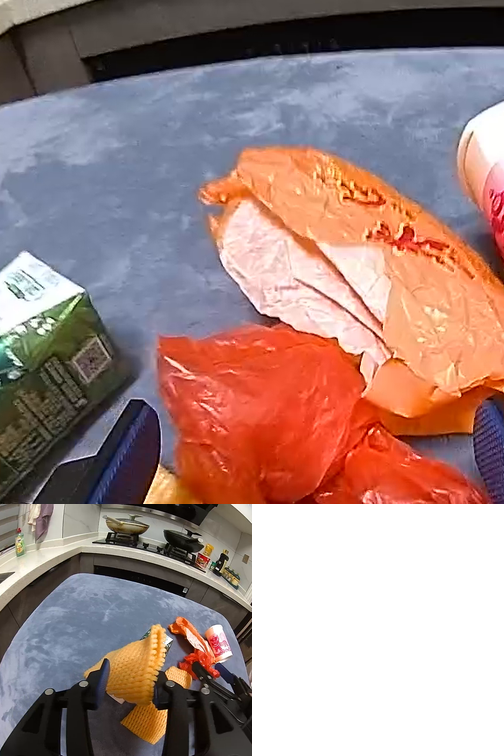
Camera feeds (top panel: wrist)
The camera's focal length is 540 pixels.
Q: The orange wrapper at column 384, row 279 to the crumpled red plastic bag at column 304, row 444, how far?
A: roughly 5.1cm
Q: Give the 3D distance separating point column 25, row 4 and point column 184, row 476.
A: roughly 72.1cm
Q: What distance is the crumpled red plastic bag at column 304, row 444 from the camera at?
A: roughly 10.9cm
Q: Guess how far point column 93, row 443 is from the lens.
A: roughly 17.3cm
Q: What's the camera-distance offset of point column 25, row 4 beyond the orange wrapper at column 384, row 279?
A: roughly 51.1cm
